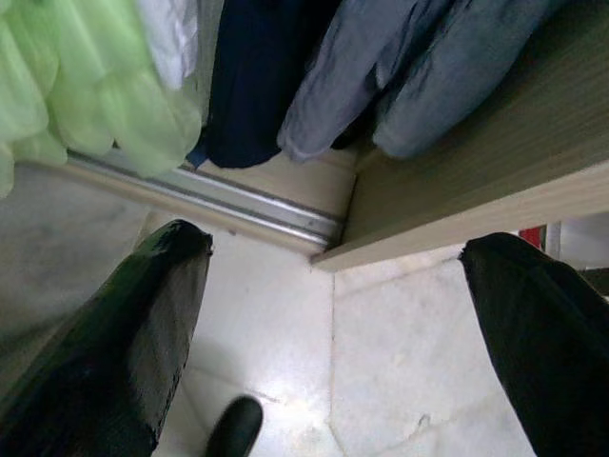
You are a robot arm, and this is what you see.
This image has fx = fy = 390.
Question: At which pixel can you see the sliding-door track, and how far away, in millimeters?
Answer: (219, 194), 603 mm

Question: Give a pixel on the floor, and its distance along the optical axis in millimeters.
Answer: (381, 363), 714 mm

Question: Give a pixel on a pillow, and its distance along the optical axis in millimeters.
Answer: Not visible

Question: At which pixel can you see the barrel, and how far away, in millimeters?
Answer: Not found

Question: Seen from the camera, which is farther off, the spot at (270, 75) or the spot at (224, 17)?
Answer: spot at (270, 75)

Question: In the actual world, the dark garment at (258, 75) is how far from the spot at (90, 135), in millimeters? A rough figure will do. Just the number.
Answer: 172

